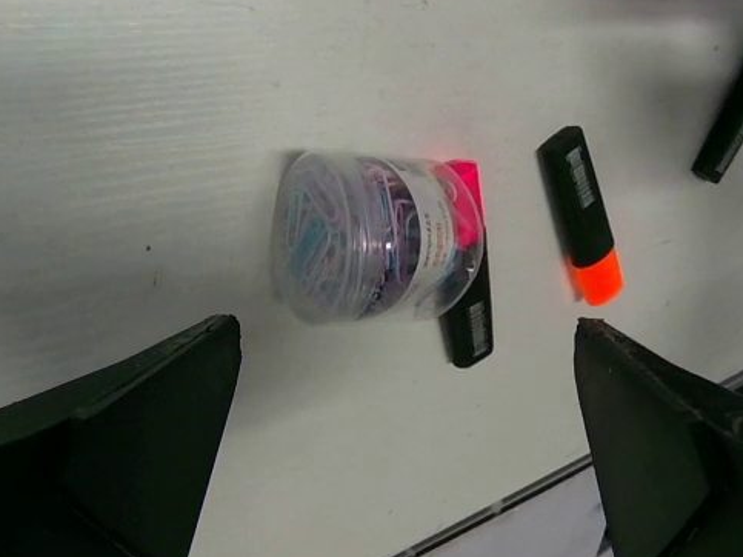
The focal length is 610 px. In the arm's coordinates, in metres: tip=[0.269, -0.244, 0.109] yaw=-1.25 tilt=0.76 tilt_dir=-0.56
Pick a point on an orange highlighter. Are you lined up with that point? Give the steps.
Orange highlighter: at (579, 211)
Going straight down, the gripper lands at: (255, 220)
Offset right in the image ≈ 0.158 m
Offset up in the image ≈ -0.024 m
Image right, in the arm's axes = (cos(yaw), sin(yaw)) = (cos(-1.25), sin(-1.25)) = (0.315, -0.949)
Image up, in the arm's axes = (-sin(yaw), cos(yaw)) = (0.949, 0.315)
Move = offset right × image right + offset up × image up = 0.158 × (0.315, -0.949) + (-0.024) × (0.949, 0.315) = (0.027, -0.158) m
New position = tip + move = (0.269, -0.244) + (0.027, -0.158) = (0.296, -0.402) m
Length of the move = √(0.027² + (-0.158)²) = 0.160 m
Lined up (within 0.02 m)? 0.160 ≥ 0.02, so no
